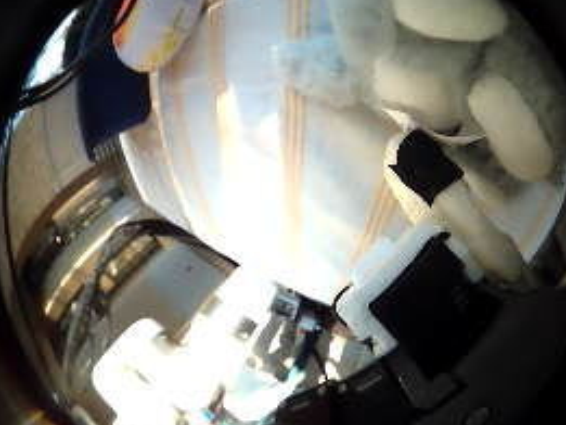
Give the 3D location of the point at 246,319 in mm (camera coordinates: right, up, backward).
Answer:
(-62, -174, -237)

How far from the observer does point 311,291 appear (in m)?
0.20

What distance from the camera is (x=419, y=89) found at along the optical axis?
5.0cm

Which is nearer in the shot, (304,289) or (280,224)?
(280,224)

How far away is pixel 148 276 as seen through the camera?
128.36 inches

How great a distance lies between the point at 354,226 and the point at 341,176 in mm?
40

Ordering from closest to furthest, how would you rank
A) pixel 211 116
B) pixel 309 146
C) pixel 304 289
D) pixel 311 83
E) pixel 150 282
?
pixel 311 83 → pixel 309 146 → pixel 211 116 → pixel 304 289 → pixel 150 282

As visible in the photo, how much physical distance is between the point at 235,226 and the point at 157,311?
4.15m

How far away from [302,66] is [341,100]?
30 millimetres

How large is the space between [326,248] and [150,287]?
4637mm

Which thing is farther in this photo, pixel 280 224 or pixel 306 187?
pixel 280 224

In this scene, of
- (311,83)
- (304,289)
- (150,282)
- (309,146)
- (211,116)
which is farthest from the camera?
(150,282)

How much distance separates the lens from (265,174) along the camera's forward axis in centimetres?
12.9

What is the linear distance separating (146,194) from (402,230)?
0.52 m

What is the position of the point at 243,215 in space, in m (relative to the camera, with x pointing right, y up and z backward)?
(-0.042, -0.004, -0.177)

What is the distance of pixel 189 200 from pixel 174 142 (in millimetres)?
90

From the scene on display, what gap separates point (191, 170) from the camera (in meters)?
0.18

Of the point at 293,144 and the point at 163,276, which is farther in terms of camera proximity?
the point at 163,276

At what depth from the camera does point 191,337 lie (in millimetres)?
204

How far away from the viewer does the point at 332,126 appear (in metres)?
0.08

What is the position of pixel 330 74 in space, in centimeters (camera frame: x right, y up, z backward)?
(2.4, 7.2, -6.8)

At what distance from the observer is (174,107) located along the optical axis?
0.448ft

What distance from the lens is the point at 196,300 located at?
2.90 m
